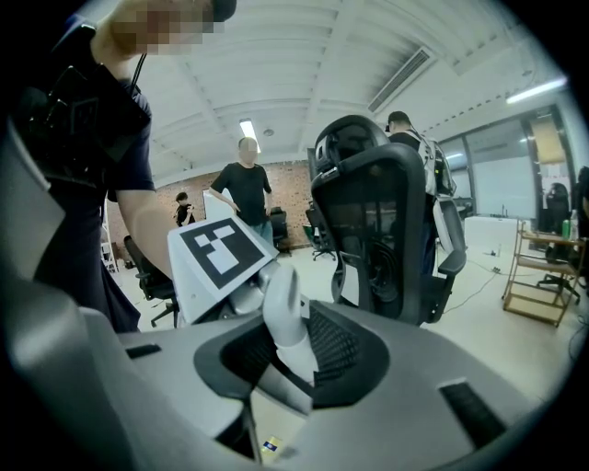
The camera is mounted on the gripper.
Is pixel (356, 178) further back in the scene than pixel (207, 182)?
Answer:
Nope
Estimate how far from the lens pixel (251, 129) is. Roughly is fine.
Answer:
Approx. 195 cm
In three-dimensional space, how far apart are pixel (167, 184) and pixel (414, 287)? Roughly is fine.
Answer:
Approx. 540 cm
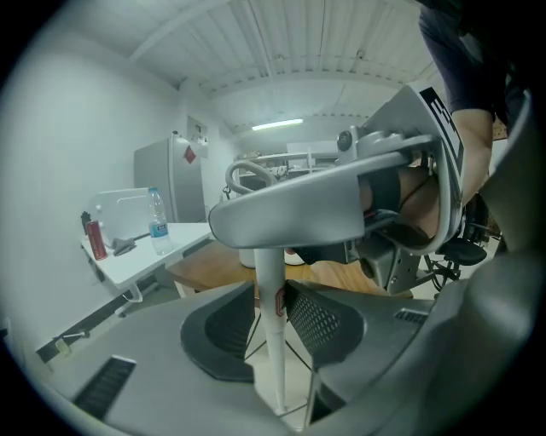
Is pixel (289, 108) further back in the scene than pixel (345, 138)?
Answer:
Yep
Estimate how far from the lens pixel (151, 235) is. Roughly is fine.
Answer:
Approx. 33 cm
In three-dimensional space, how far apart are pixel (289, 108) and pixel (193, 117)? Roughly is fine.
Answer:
Approx. 230 cm
